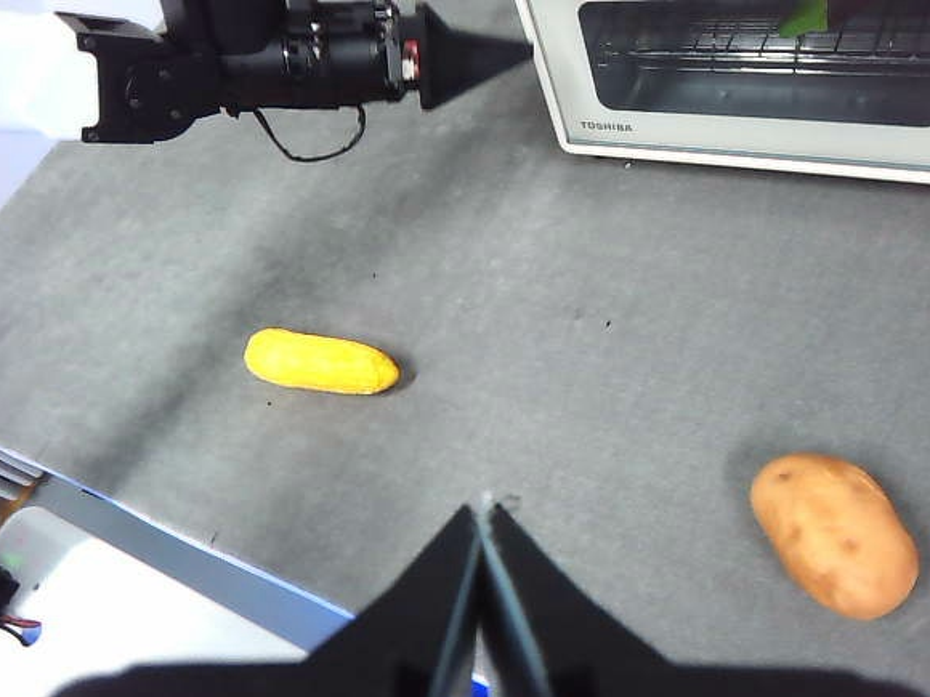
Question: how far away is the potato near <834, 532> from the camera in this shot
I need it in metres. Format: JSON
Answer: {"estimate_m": 0.356}

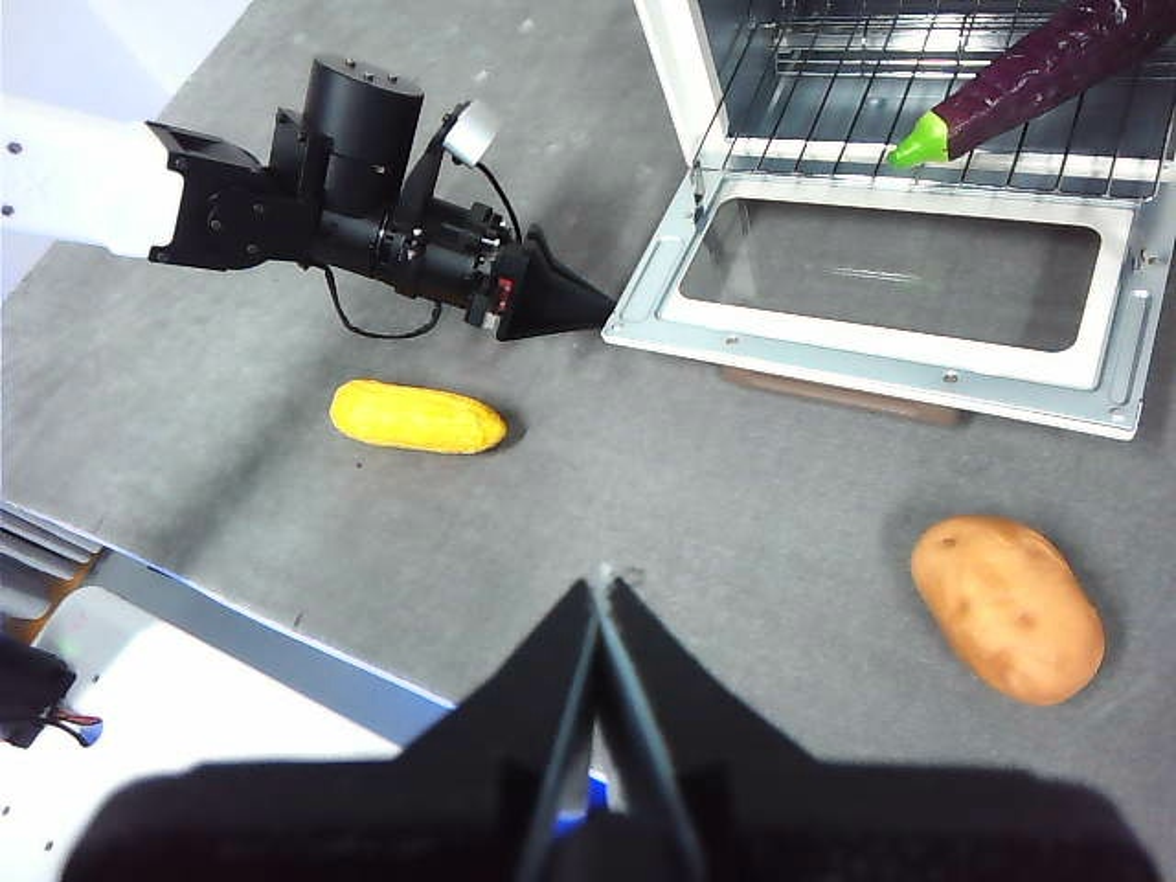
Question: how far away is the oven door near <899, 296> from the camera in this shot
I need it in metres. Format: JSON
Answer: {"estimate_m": 0.517}

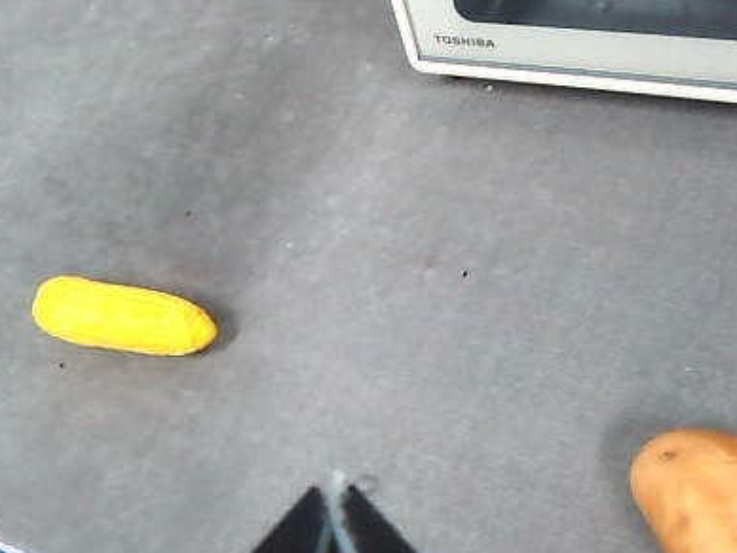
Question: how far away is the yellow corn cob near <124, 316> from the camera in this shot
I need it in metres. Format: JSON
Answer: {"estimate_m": 0.538}

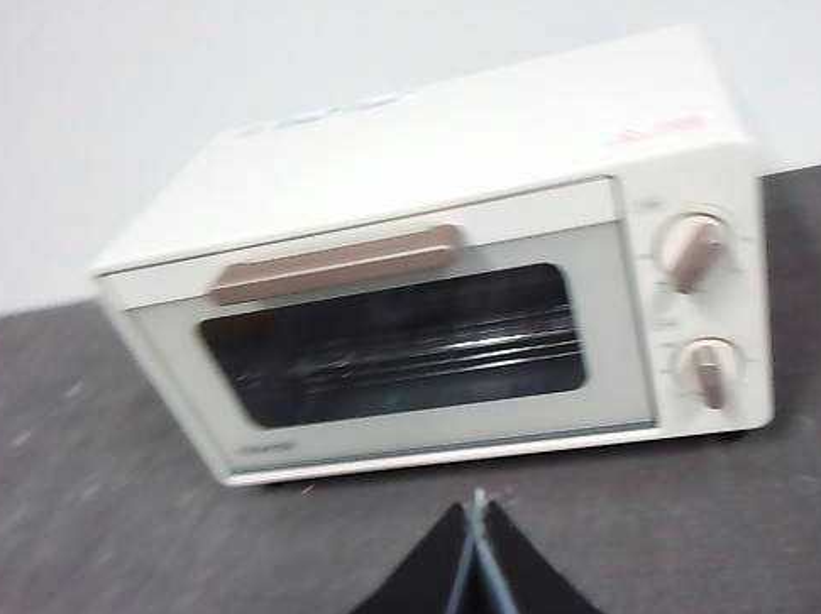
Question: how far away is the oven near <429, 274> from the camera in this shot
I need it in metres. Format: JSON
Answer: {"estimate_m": 0.412}

